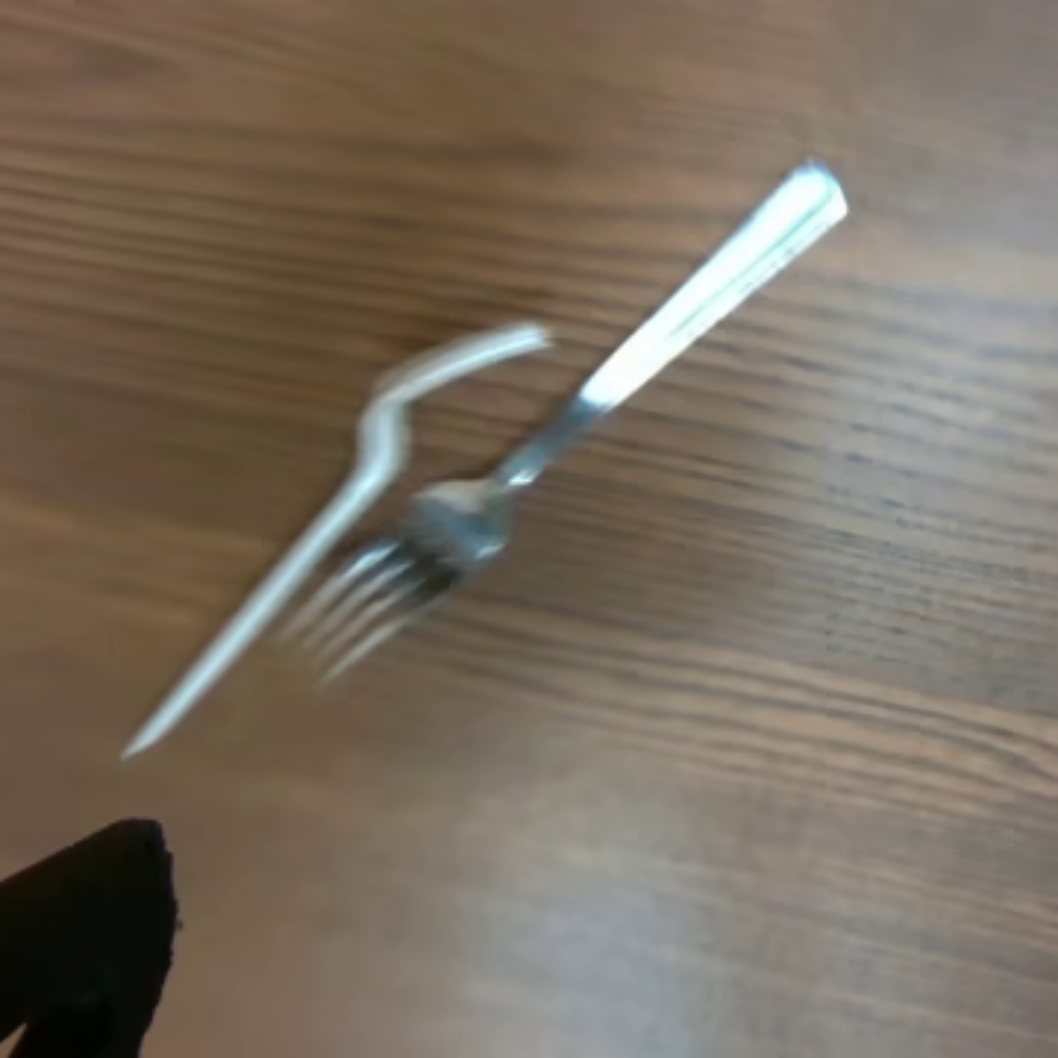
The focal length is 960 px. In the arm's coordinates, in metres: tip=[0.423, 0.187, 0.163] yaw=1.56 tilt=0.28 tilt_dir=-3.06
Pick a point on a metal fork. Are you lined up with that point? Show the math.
Metal fork: pixel (407, 571)
Going straight down, the gripper lands at: (655, 544)
Gap right in the image: about -0.070 m
Gap up in the image: about -0.009 m
Image right, in the arm's axes = (cos(yaw), sin(yaw)) = (cos(1.56), sin(1.56)) = (0.011, 1.000)
Image up, in the arm's axes = (-sin(yaw), cos(yaw)) = (-1.000, 0.011)
Move = gap right * image right + gap up * image up = -0.070 * (0.011, 1.000) + (-0.009) * (-1.000, 0.011) = (0.008, -0.070) m
New position = tip + move = (0.423, 0.187) + (0.008, -0.070) = (0.431, 0.117) m
Length of the move = sqrt(0.008^2 + (-0.070)^2) = 0.070 m
Lined up (within 0.02 m)? 0.070 >= 0.02, so no
